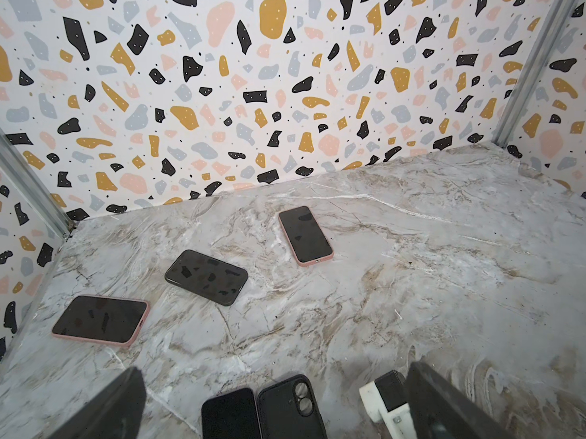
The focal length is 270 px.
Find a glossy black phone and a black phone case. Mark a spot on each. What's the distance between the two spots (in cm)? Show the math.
Glossy black phone: at (230, 416), depth ≈ 34.4 cm
Black phone case: at (293, 433), depth ≈ 32.6 cm
Gap across the image ≈ 8.1 cm
Depth gap = 34.4 - 32.6 = 1.8 cm
Straight-line distance = √(gap across the image² + depth gap²) = √(8.1² + 1.8²) = 8.3 cm
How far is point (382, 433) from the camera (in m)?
0.320
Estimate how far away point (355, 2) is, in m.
0.521
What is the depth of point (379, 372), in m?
0.366
